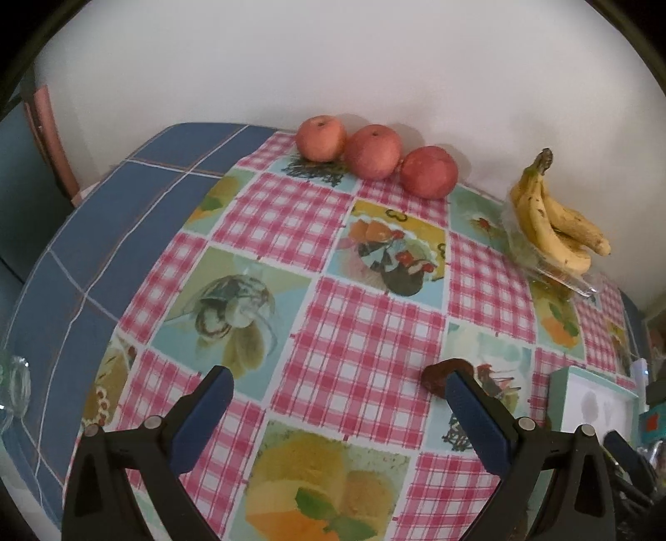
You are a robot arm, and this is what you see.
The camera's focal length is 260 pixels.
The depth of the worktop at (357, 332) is 21.2 centimeters.
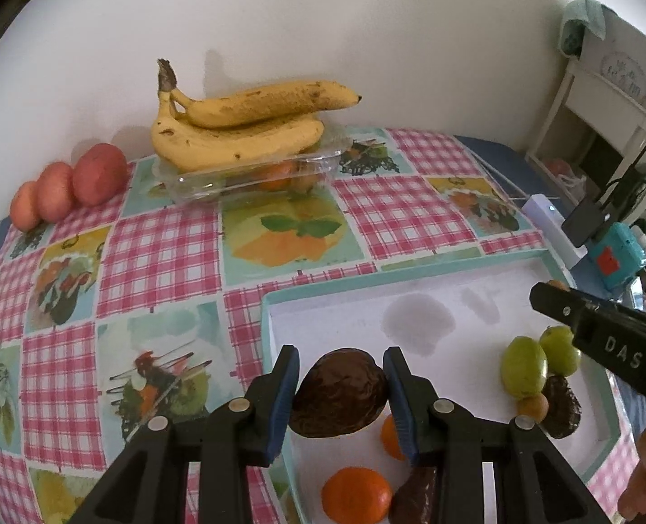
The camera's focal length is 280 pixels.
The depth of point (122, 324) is 17.7 centimeters.
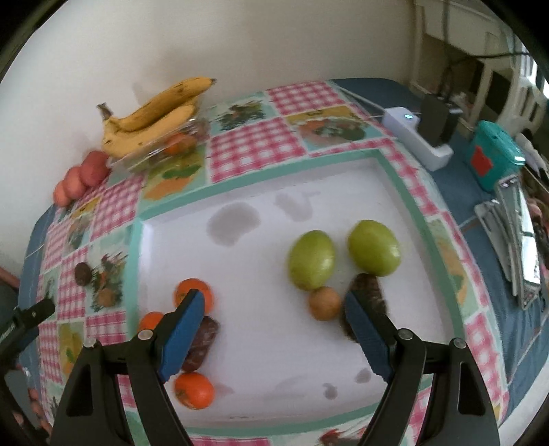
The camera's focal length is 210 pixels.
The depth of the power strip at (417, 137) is 21.2 centimeters.
